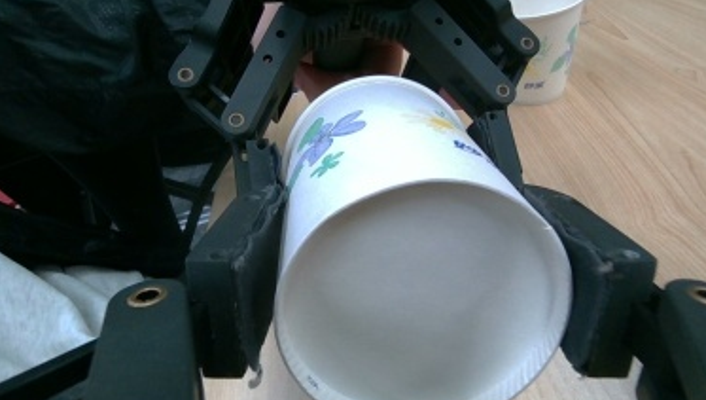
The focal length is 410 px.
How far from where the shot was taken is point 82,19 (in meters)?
0.26

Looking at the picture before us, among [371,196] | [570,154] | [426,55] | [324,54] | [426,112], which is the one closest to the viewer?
[371,196]

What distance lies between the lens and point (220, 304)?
0.226 ft

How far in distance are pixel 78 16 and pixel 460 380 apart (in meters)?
0.30

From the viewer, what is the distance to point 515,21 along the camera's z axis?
14.5 cm

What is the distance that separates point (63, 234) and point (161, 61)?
18.1cm

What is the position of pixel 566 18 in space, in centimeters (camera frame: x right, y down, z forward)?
(15.2, -12.9, 28.4)

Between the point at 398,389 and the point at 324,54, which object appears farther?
the point at 324,54

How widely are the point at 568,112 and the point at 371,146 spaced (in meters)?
0.30

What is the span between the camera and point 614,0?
16.56 inches

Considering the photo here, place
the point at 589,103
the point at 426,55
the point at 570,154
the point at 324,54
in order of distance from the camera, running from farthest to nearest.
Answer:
the point at 589,103 → the point at 570,154 → the point at 324,54 → the point at 426,55

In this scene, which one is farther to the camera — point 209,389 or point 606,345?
point 209,389

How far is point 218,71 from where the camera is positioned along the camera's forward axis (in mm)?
150

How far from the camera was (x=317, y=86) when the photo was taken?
0.20 metres

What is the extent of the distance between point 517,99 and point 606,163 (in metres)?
0.10

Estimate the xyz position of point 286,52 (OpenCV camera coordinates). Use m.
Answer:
(-0.024, -0.053, 0.147)

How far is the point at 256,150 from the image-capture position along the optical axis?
137mm

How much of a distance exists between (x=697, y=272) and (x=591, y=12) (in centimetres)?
32.2

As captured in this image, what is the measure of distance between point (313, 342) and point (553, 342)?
44 millimetres

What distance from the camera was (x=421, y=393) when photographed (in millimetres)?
78

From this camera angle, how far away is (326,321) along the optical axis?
74 millimetres

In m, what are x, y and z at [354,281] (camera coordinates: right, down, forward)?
(0.000, 0.014, 0.072)

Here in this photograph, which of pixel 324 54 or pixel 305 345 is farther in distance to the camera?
pixel 324 54
